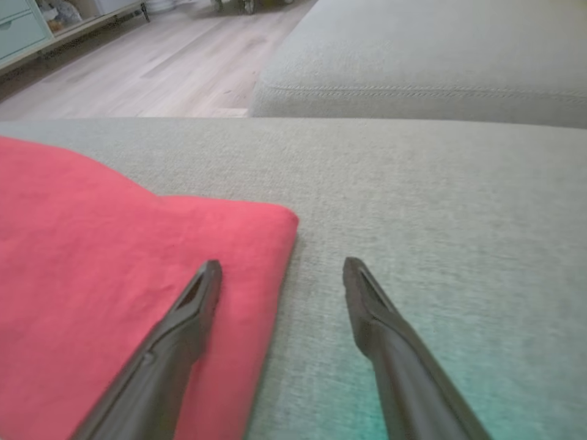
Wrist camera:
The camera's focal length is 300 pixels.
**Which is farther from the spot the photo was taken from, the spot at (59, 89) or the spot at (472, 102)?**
the spot at (59, 89)

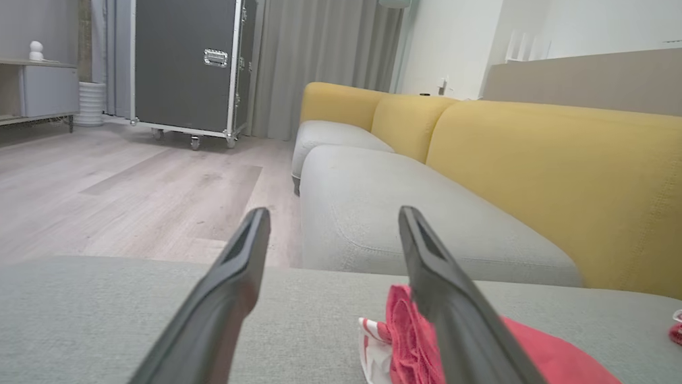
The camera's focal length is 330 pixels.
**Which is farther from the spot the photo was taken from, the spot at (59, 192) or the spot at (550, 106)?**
the spot at (59, 192)

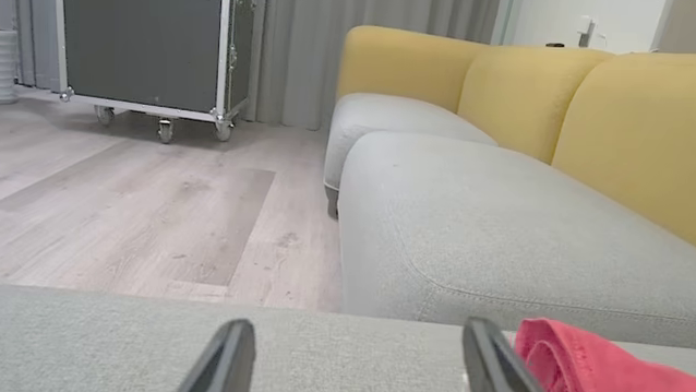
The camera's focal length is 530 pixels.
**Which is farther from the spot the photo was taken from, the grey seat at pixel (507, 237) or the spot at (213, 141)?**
the spot at (213, 141)

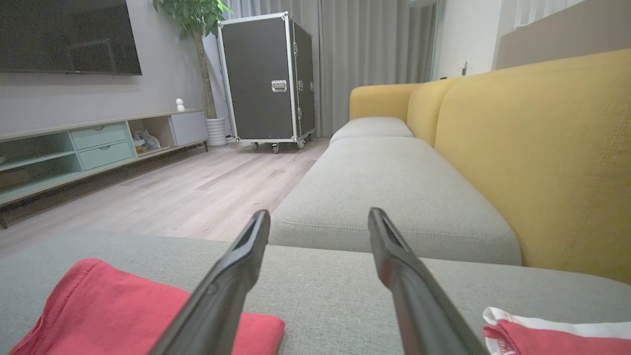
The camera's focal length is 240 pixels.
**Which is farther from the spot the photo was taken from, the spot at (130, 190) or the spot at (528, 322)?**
the spot at (130, 190)

